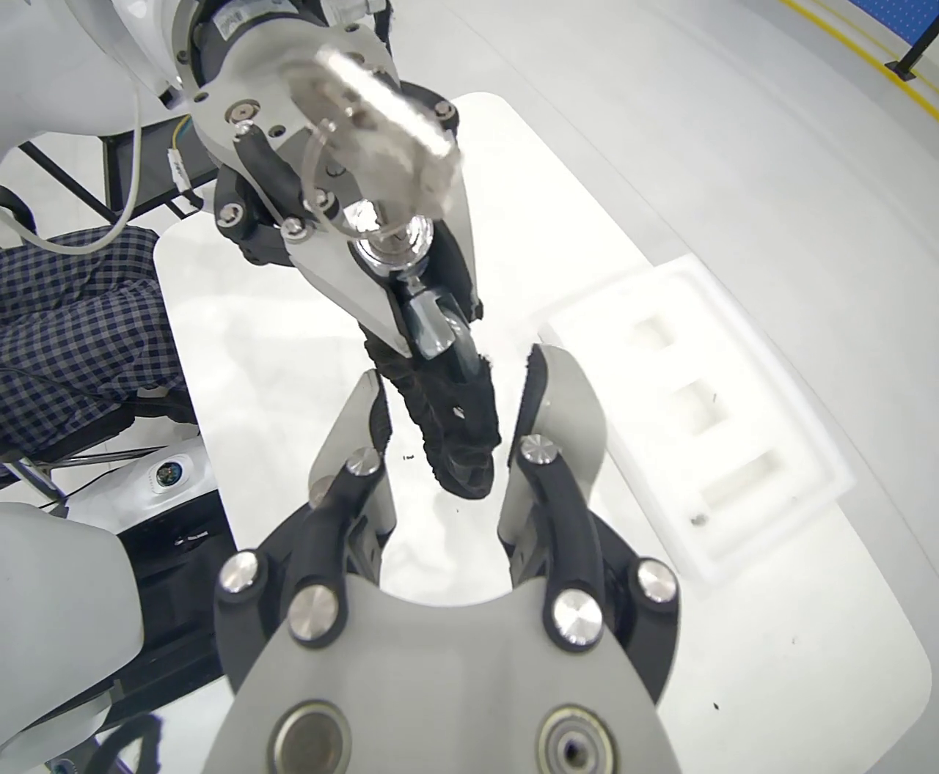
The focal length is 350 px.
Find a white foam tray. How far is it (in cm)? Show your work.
Position in the image: (725, 455)
Endpoints: (621, 280), (776, 542)
Size in pixels = √((776 - 621)² + (542 - 280)²) = 304 px
Actual size ≈ 31.1 cm
Depth = focal length × actual size / size in pixels = 350 × 31.1 / 304 = 35.8 cm
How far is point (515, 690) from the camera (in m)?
0.049
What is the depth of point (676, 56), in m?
1.506
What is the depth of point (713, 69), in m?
1.478
